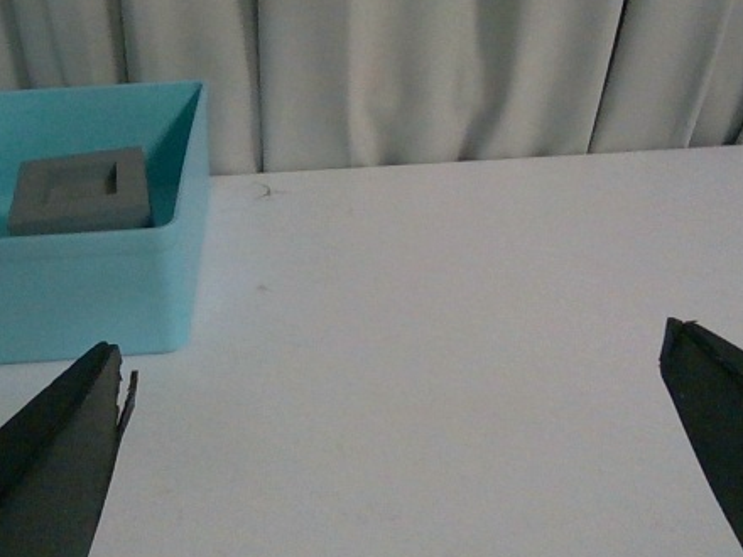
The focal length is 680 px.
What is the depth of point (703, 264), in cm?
50.2
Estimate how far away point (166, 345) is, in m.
0.433
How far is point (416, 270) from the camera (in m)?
0.507
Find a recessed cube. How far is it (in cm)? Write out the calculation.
Pixel: (92, 189)
Edges: (15, 197), (147, 186)
Size in the image = sqrt((147 - 15)^2 + (197 - 186)^2) = 132 px
Physical size ≈ 8.9 cm
Distance = focal length * physical size / size in the image = 680 * 8.9 / 132 = 45.8 cm
